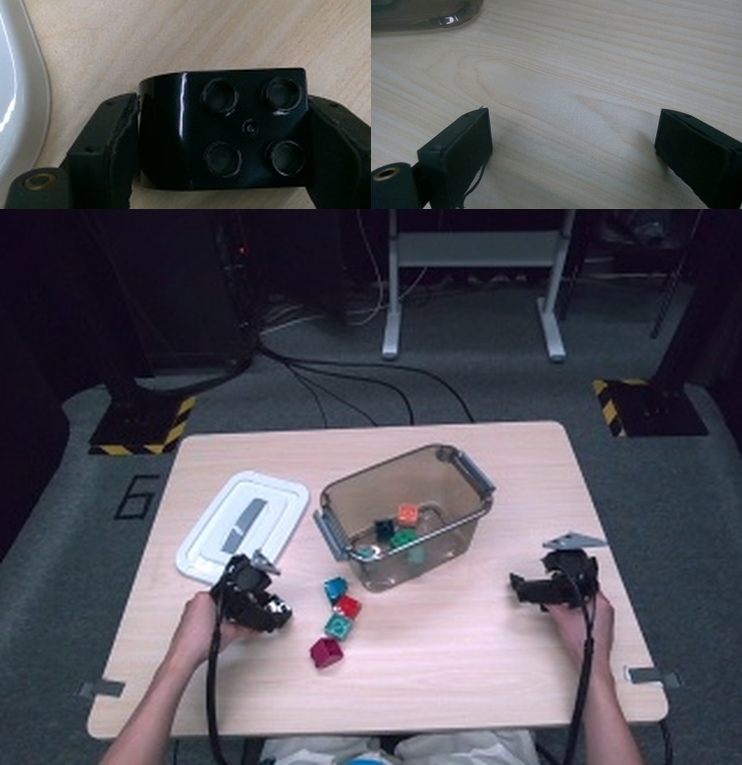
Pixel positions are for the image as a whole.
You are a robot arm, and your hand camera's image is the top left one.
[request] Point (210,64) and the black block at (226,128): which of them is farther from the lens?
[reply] point (210,64)
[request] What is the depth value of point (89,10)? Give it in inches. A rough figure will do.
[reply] about 5 inches
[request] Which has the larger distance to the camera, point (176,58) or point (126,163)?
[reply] point (176,58)
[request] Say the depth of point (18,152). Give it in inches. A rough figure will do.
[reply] about 4 inches
